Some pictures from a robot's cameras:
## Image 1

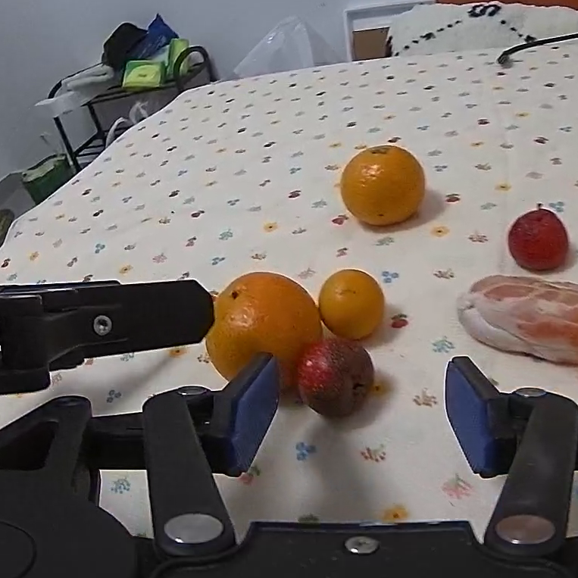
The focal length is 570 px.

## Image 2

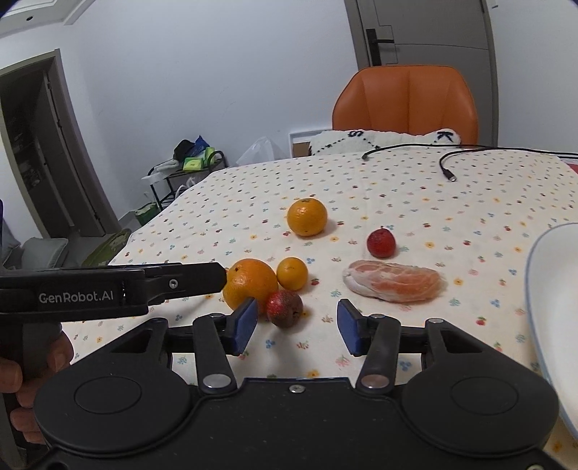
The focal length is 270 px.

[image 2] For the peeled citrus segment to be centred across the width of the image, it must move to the left.
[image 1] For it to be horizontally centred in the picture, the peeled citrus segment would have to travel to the left.
